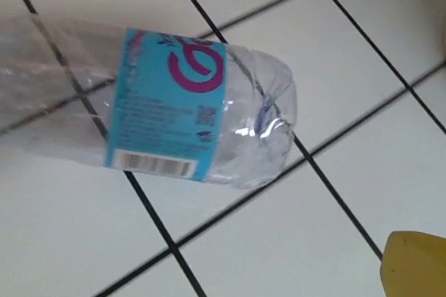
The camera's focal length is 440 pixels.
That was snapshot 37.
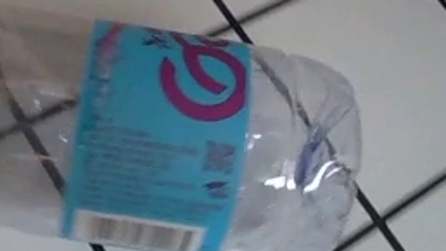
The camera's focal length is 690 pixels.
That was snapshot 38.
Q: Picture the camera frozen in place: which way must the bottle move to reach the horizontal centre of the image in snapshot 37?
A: right
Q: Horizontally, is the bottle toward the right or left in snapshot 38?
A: left
